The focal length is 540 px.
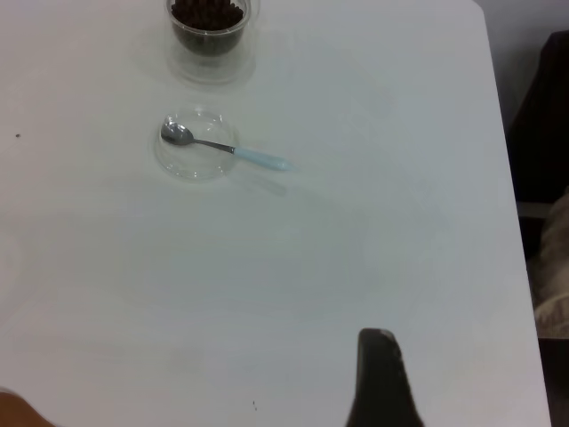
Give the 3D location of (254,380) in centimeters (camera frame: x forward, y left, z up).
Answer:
(44.8, 2.0, -13.4)

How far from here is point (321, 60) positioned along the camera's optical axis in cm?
63.4

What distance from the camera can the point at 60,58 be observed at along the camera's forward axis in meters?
0.59

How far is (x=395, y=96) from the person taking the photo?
62.0 cm

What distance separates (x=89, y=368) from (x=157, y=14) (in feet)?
1.35

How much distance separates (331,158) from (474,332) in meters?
0.22

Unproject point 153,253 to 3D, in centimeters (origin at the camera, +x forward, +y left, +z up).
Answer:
(49.2, 11.5, -3.2)

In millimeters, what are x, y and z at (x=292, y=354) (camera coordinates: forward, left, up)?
(462, -11, -116)

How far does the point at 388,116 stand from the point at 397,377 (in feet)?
1.75

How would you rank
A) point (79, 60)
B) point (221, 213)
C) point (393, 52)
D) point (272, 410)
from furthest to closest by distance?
point (393, 52)
point (79, 60)
point (221, 213)
point (272, 410)

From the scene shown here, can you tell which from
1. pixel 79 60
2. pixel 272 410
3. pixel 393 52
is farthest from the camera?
pixel 393 52

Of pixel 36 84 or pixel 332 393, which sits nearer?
pixel 332 393

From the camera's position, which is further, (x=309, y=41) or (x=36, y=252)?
(x=309, y=41)

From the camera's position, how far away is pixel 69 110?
0.56 meters

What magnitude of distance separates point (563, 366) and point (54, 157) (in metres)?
0.70

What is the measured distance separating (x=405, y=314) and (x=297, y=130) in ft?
0.73

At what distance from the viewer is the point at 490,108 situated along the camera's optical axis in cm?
62.9

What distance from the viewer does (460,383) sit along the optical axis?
0.47 metres

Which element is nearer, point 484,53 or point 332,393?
point 332,393

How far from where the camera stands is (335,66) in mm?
632

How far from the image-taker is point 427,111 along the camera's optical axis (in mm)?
614

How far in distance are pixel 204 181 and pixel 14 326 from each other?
20.8 cm

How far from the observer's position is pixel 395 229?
0.53 metres
